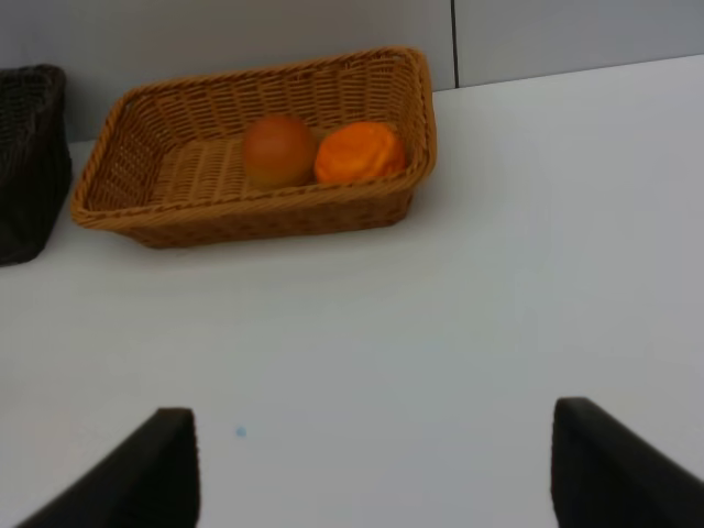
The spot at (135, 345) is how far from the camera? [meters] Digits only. 0.499
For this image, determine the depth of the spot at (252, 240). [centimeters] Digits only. 55.7
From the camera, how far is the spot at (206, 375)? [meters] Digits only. 0.471
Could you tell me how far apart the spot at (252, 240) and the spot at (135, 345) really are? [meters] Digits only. 0.127
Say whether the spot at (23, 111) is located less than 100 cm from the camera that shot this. Yep
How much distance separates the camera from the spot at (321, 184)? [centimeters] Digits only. 53.7
